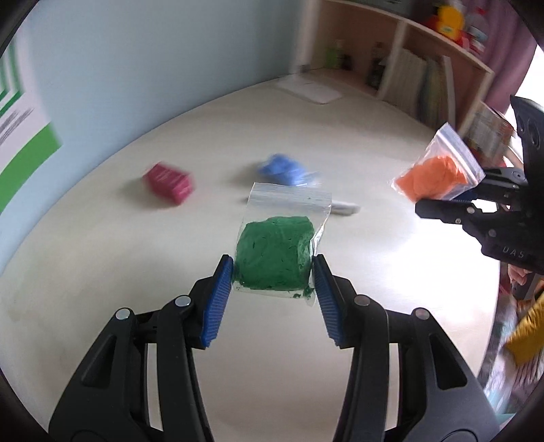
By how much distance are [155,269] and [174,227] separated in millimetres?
54

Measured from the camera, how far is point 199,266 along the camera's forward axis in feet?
0.653

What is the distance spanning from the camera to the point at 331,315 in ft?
0.252

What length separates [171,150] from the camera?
0.982 feet

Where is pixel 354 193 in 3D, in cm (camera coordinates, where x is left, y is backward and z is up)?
(-11.1, -27.2, 2.7)

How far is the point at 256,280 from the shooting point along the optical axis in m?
0.111

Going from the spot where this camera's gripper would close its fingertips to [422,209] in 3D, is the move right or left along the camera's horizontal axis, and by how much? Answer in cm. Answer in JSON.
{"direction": "right", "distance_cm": 11.7}

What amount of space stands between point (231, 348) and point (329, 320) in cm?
12.4

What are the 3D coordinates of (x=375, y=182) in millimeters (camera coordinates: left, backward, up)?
(-155, -289, 47)

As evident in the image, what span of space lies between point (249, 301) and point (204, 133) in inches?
10.95

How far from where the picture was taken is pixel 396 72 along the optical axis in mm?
411

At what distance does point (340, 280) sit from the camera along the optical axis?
0.292ft

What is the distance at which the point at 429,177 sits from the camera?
0.394 ft

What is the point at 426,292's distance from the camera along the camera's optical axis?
19.2cm

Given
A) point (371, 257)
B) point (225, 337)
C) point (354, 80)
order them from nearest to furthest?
point (225, 337)
point (371, 257)
point (354, 80)

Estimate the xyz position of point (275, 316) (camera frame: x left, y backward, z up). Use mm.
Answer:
(-2, -177, -95)

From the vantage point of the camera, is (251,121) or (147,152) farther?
(251,121)

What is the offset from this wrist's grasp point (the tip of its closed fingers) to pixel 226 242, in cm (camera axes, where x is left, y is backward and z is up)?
(5.0, -8.7, 0.4)

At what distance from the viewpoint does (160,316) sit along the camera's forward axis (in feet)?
0.202

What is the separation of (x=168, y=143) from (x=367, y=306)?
1.169 feet

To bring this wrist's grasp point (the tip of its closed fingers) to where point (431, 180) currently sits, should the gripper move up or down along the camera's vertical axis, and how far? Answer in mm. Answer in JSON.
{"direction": "up", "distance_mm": 59}

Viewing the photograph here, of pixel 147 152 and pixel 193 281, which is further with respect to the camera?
pixel 147 152

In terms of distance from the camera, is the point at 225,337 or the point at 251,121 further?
the point at 251,121

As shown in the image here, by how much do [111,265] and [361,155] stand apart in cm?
39.8

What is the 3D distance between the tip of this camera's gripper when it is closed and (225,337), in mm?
94

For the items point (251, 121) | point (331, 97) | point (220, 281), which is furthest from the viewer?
point (331, 97)

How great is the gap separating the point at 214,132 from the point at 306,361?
1.150 ft
